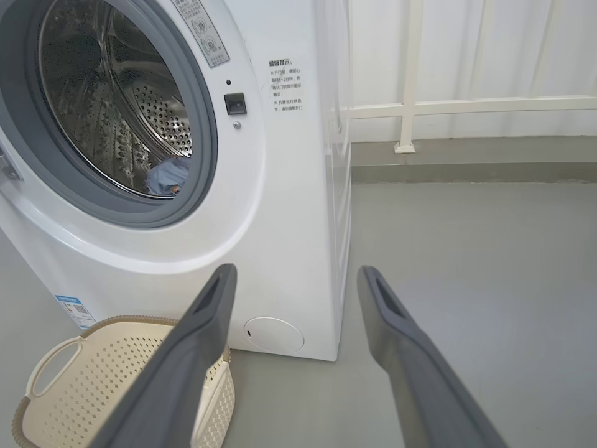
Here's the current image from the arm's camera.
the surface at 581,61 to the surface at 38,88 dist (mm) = 1367
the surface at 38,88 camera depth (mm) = 415
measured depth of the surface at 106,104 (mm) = 622
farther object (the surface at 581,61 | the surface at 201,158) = surface at 581,61
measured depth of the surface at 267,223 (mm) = 383
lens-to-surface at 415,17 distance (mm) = 877
